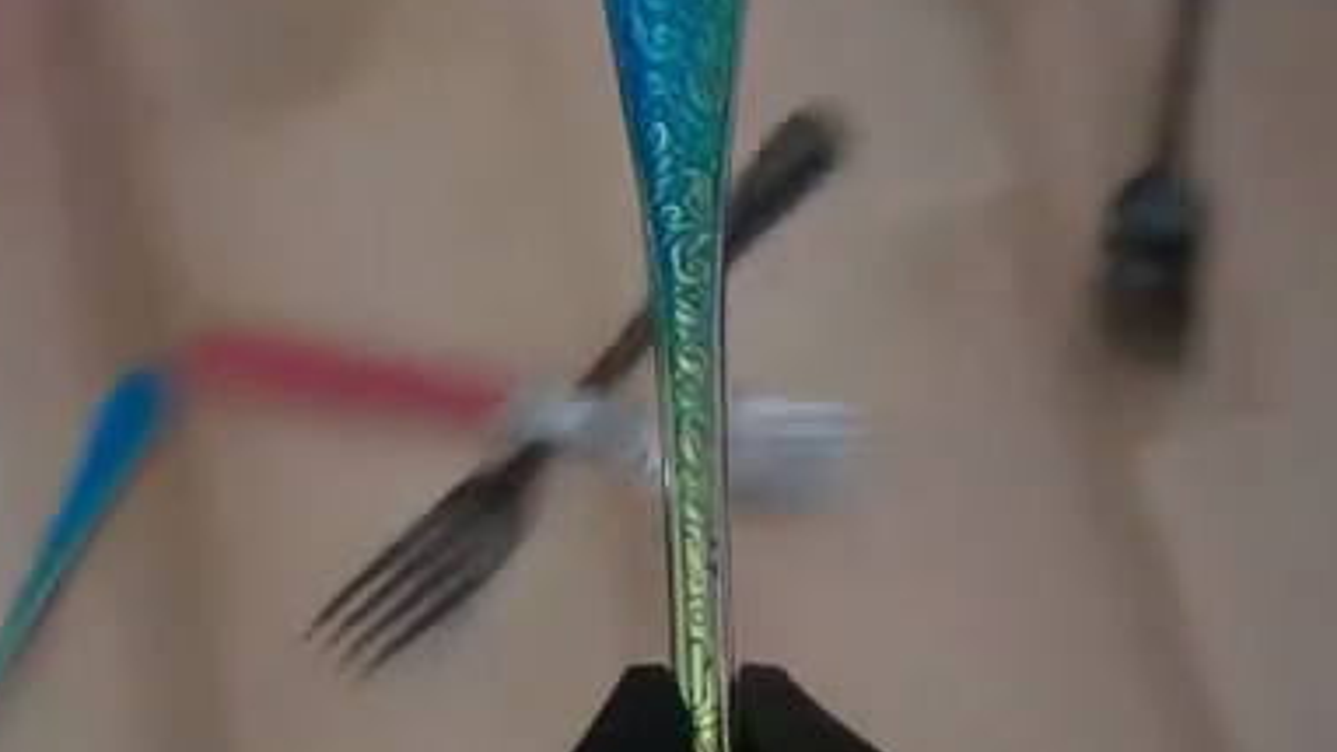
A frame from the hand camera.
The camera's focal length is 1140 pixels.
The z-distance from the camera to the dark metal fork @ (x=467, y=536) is 0.311 metres.
